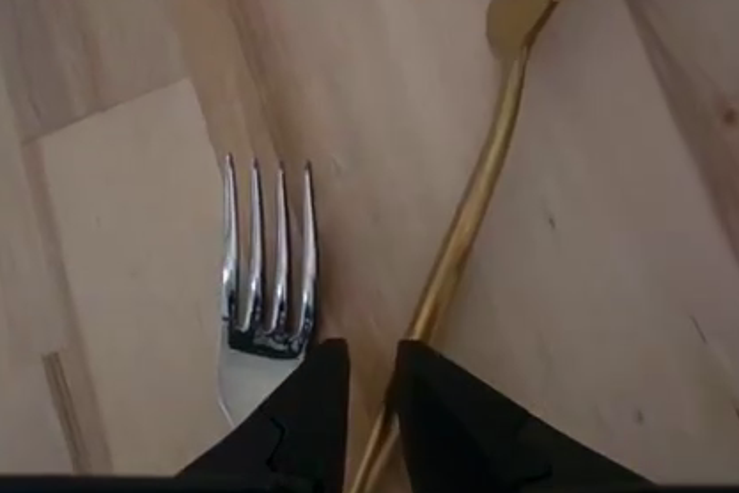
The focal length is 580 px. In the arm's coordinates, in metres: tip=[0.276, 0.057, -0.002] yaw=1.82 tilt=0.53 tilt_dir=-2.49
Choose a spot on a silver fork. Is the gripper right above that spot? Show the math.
Silver fork: at (266, 341)
Spot straight below the gripper: (389, 369)
Gap right in the picture ≈ -0.026 m
Gap up in the picture ≈ 0.007 m
Picture right, in the arm's axes = (cos(yaw), sin(yaw)) = (cos(1.82), sin(1.82)) = (-0.247, 0.969)
Picture up, in the arm's axes = (-sin(yaw), cos(yaw)) = (-0.969, -0.247)
Move = gap right × picture right + gap up × picture up = -0.026 × (-0.247, 0.969) + 0.007 × (-0.969, -0.247) = (0.000, -0.027) m
New position = tip + move = (0.276, 0.057) + (0.000, -0.027) = (0.276, 0.030) m
Length of the move = √(0.000² + (-0.027)²) = 0.027 m
Lined up (within 0.02 m)? 0.027 ≥ 0.02, so no
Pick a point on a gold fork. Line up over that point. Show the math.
Gold fork: at (470, 213)
Spot straight below the gripper: (389, 369)
Gap right in the picture ≈ 0.017 m
Gap up in the picture ≈ 0.032 m
Picture right, in the arm's axes = (cos(yaw), sin(yaw)) = (cos(1.82), sin(1.82)) = (-0.247, 0.969)
Picture up, in the arm's axes = (-sin(yaw), cos(yaw)) = (-0.969, -0.247)
Move = gap right × picture right + gap up × picture up = 0.017 × (-0.247, 0.969) + 0.032 × (-0.969, -0.247) = (-0.035, 0.009) m
New position = tip + move = (0.276, 0.057) + (-0.035, 0.009) = (0.241, 0.066) m
Length of the move = √((-0.035)² + 0.009²) = 0.036 m
Lined up to begin with (within 0.02 m)? 0.036 ≥ 0.02, so no
